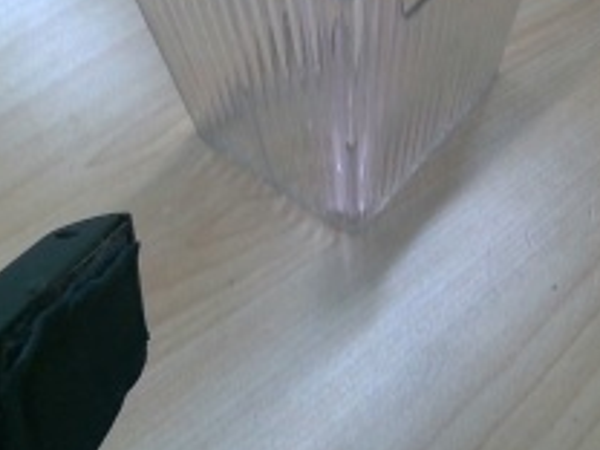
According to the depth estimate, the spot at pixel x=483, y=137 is 235 millimeters from the camera.
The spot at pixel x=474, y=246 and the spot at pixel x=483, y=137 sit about 48 millimeters from each other.
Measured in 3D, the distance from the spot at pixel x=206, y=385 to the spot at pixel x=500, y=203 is 118 millimeters.
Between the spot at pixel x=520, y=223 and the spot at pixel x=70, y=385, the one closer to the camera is the spot at pixel x=70, y=385.
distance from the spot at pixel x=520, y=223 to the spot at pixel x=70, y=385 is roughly 175 millimeters
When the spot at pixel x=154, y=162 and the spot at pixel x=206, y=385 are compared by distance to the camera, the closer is the spot at pixel x=206, y=385.
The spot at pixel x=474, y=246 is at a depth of 211 millimeters.
